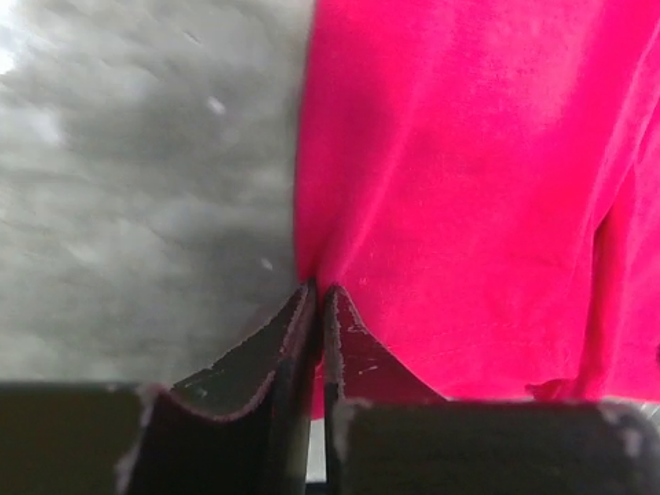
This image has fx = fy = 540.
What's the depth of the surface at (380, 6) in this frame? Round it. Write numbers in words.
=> twelve centimetres
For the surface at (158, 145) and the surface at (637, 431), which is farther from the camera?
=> the surface at (158, 145)
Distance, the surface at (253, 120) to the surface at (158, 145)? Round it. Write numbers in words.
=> two centimetres
